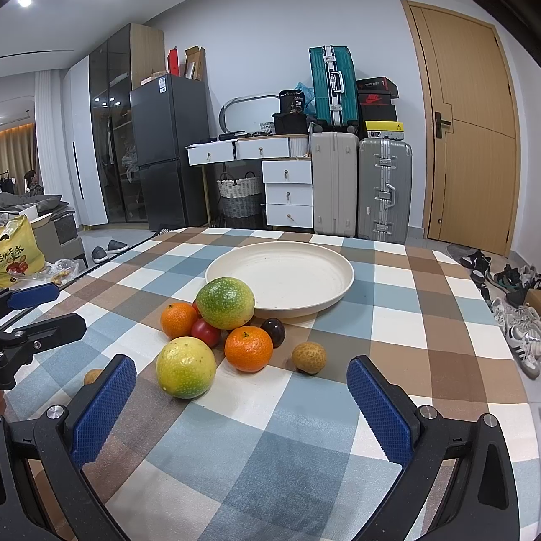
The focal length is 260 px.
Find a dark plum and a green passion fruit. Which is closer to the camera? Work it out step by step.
Dark plum: at (273, 331), depth ≈ 26.7 cm
Green passion fruit: at (225, 303), depth ≈ 24.3 cm
Compare the depths: 24.3 < 26.7
Closer: green passion fruit
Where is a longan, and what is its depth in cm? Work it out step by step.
Position in the image: (308, 357)
Edges: (297, 370), (321, 345)
Size in pixels = √((321 - 297)² + (370 - 345)²) = 35 px
True size ≈ 3.2 cm
Distance from the camera = focal length · true size / size in pixels = 260 · 3.2 / 35 = 23.8 cm
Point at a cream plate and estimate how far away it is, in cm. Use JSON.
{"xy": [317, 265], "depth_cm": 42.9}
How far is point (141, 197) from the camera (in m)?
2.757
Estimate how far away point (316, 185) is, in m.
1.741
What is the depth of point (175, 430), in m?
0.191
